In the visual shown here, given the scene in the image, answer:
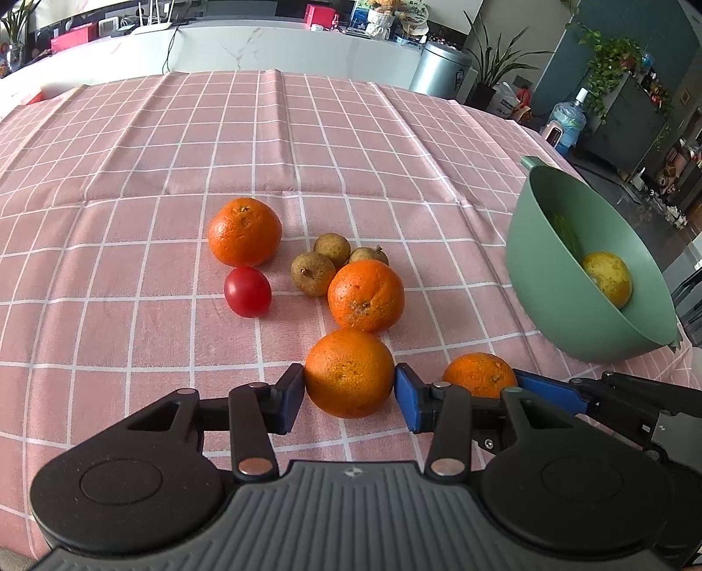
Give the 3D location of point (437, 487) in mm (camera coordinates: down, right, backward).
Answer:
(37, 16, -54)

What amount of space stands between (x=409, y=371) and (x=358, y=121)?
34.7cm

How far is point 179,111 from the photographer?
309 mm

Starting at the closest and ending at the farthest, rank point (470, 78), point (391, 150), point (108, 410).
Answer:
point (108, 410) → point (391, 150) → point (470, 78)

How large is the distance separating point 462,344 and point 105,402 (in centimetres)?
22.6

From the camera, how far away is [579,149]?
6.883 ft

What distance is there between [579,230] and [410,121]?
27.3 centimetres

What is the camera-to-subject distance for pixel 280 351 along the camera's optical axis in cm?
17.9

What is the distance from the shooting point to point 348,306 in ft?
0.57

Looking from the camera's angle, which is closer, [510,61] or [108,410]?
[108,410]

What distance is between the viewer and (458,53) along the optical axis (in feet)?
4.04

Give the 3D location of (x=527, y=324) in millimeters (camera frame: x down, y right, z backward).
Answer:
(25, 143, -240)

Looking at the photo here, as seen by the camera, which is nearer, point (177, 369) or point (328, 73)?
point (177, 369)

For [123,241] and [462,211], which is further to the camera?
[462,211]

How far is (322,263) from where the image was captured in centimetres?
19.2

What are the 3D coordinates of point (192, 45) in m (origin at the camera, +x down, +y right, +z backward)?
(-1.168, -0.752, -1.065)

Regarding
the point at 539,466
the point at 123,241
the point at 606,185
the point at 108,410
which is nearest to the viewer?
the point at 539,466

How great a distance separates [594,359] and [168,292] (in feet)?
1.02

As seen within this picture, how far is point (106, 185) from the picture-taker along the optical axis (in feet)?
0.70

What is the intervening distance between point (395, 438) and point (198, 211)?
206mm

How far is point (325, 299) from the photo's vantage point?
0.21 meters

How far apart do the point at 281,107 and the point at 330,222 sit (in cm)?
21.1

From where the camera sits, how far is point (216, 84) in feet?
1.22
